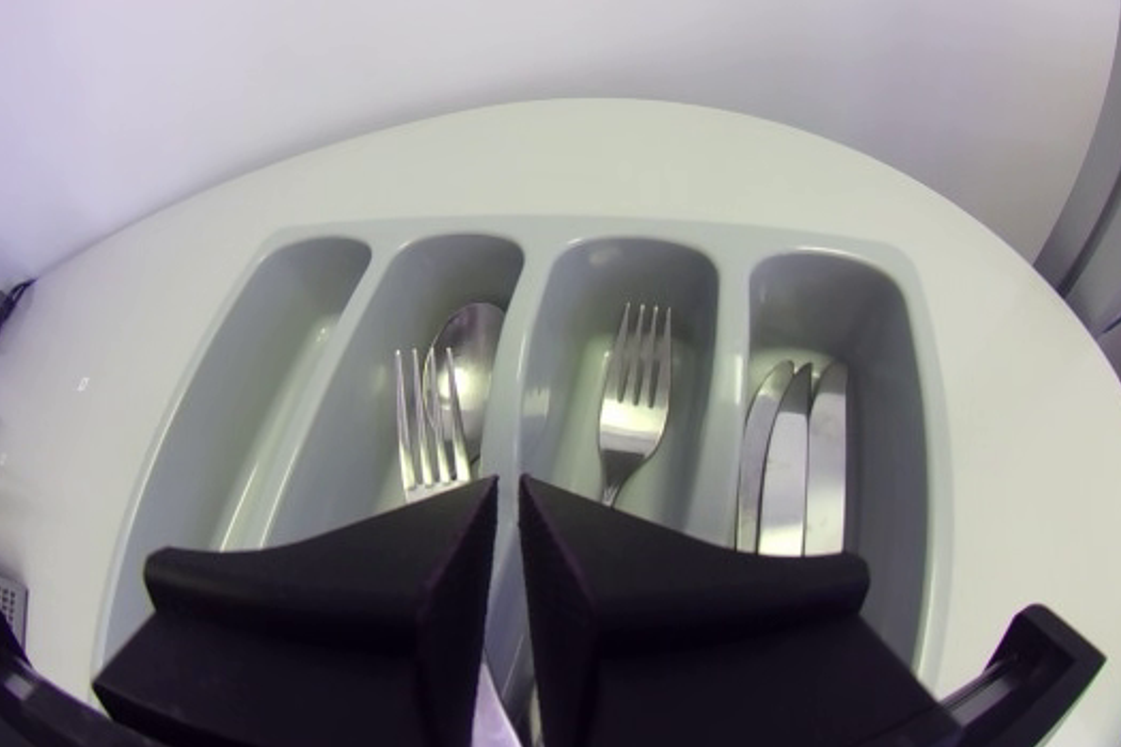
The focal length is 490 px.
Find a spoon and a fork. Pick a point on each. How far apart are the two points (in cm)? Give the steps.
Spoon: at (470, 334), depth: about 19.2 cm
Fork: at (635, 395), depth: about 17.4 cm
Difference in the image plane: about 6.6 cm
Depth difference = 19.2 - 17.4 = 1.8 cm
Total distance = sqrt(difference in the image plane^2 + depth difference^2) = sqrt(6.6^2 + 1.8^2) = 6.8 cm
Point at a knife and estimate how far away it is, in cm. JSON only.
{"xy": [786, 449], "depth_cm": 15.3}
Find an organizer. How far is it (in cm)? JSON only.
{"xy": [530, 267], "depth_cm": 16.0}
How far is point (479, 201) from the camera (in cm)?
28.5
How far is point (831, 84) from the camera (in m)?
0.293
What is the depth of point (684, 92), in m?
0.340
